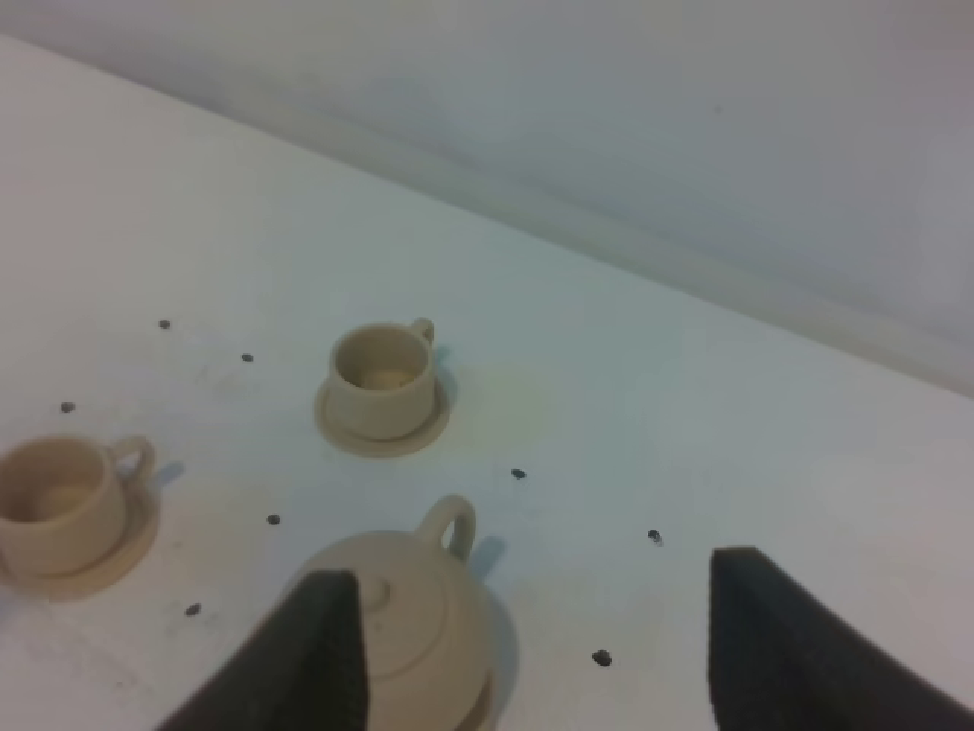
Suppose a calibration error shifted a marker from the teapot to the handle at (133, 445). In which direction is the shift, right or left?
left
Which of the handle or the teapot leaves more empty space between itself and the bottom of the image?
the handle
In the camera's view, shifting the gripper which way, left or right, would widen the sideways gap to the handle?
right
